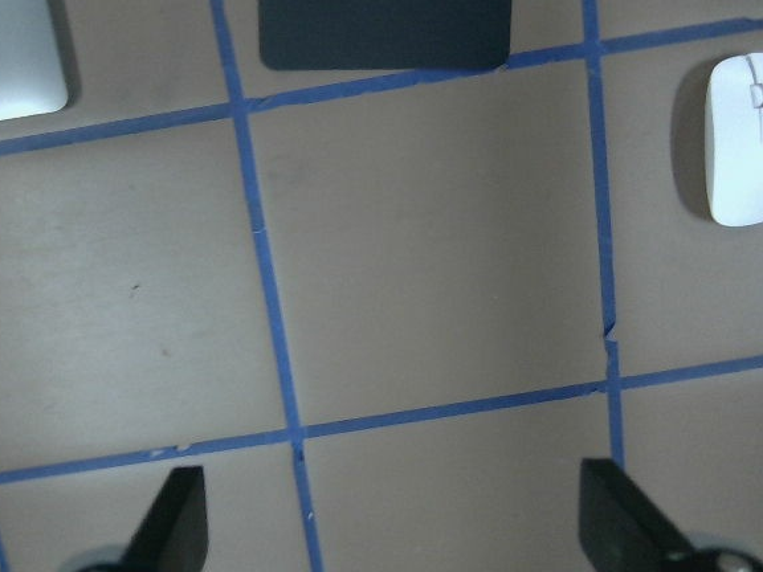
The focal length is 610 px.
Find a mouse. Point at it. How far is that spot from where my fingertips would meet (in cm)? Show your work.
Where the fingertips would meet: at (389, 480), depth ~ 16.0 cm
Mouse: at (735, 82), depth ~ 37.1 cm
Ahead = object depth - fingertip depth = 37.1 - 16.0 = 21.1 cm
Right of the fingertips ~ 22.5 cm
Down from the fingertips ~ -16.2 cm
Straight-line distance = sqrt(ahead**2 + right**2 + down**2) = sqrt(21.1**2 + 22.5**2 + (-16.2)**2) = 34.8 cm
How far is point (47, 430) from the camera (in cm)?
40.5
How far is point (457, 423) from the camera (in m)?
0.408
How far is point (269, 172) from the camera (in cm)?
38.0
